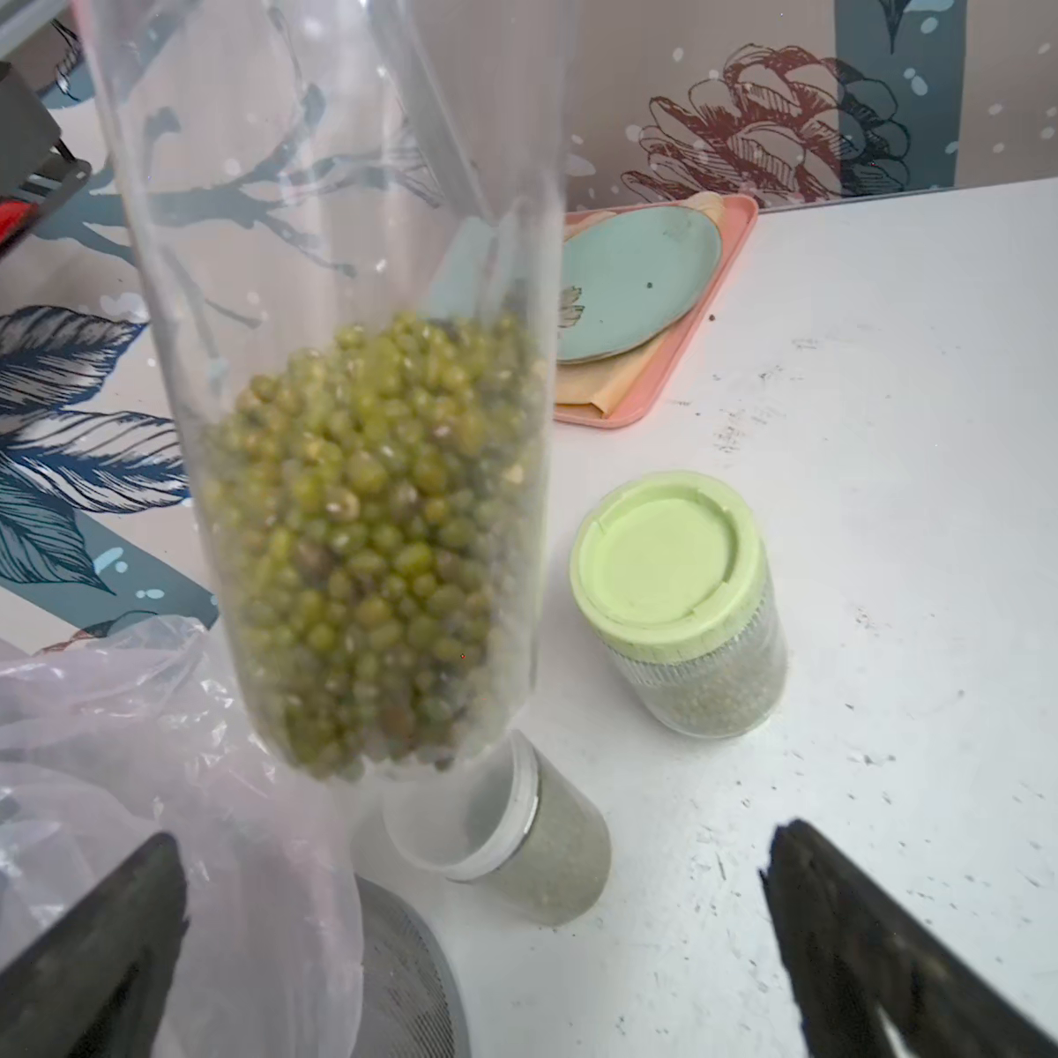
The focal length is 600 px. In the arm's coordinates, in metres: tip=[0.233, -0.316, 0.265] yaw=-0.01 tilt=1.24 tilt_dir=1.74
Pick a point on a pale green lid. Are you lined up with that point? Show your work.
Pale green lid: pixel (680, 603)
Spot straight below the gripper: (737, 1001)
Offset right in the picture: about 0.032 m (measured parallel to the ground, though from here the point appears left of the landing spot)
Offset up in the picture: about 0.107 m
Picture right, in the arm's axes = (cos(yaw), sin(yaw)) = (cos(-0.01), sin(-0.01)) = (1.000, -0.010)
Picture up, in the arm's axes = (-sin(yaw), cos(yaw)) = (0.010, 1.000)
Move = offset right * picture right + offset up * picture up = 0.032 * (1.000, -0.010) + 0.107 * (0.010, 1.000) = (0.033, 0.107) m
New position = tip + move = (0.233, -0.316) + (0.033, 0.107) = (0.266, -0.209) m
Distance to move = sqrt(0.033^2 + 0.107^2) = 0.112 m
Lined up (within 0.02 m)? 0.112 >= 0.02, so no
